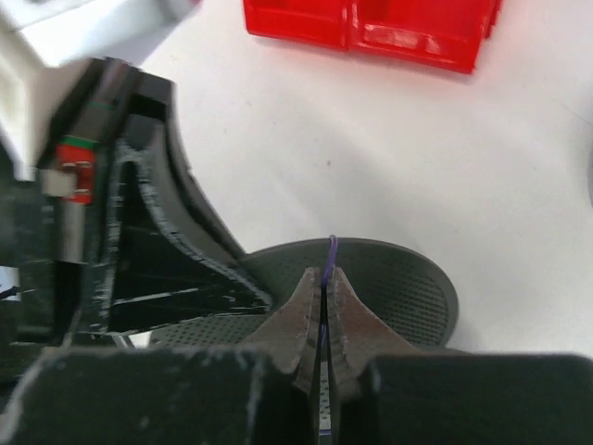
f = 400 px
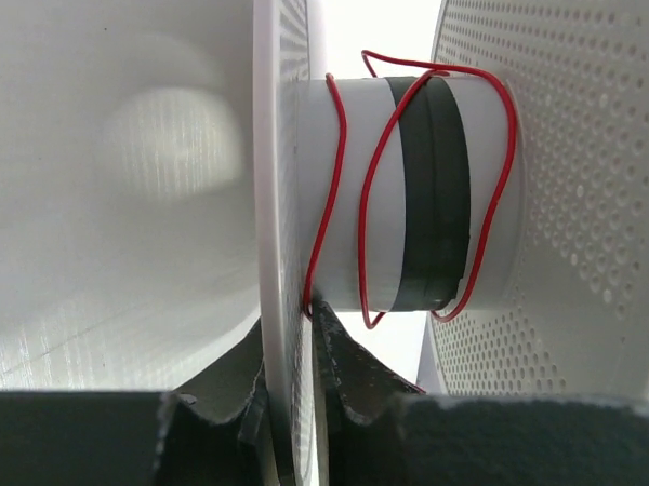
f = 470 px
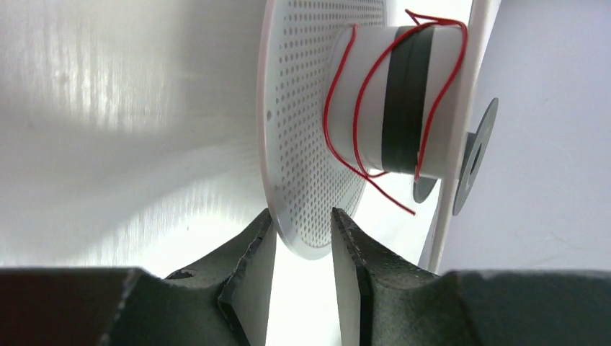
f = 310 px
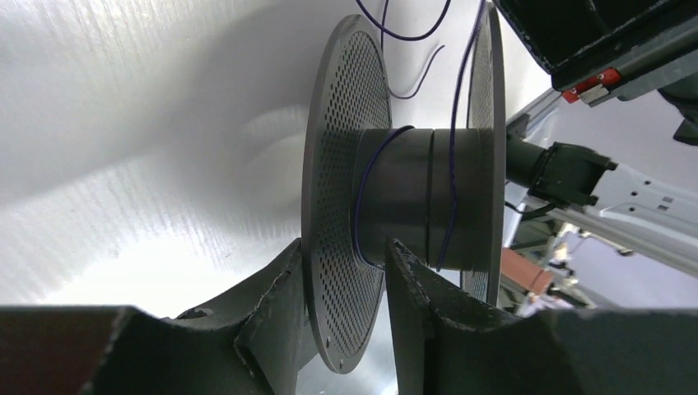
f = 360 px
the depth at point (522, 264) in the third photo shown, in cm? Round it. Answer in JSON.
{"value_cm": 70}
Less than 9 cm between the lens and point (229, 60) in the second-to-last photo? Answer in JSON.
{"value": false}
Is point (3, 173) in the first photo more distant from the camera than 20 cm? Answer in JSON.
{"value": false}
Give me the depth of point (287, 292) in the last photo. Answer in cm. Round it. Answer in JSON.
{"value_cm": 9}
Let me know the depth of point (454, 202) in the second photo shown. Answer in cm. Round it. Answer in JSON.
{"value_cm": 15}
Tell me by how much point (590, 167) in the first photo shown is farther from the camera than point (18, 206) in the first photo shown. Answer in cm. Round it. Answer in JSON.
{"value_cm": 18}
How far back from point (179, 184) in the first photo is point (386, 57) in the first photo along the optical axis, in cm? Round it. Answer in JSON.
{"value_cm": 23}
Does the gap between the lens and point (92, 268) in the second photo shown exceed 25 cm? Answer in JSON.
{"value": false}
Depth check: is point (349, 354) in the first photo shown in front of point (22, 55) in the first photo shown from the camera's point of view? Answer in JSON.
{"value": true}
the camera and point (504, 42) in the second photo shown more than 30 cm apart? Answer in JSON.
{"value": false}
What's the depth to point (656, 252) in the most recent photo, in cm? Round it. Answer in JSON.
{"value_cm": 42}
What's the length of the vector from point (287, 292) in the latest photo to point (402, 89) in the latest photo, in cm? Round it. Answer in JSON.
{"value_cm": 24}
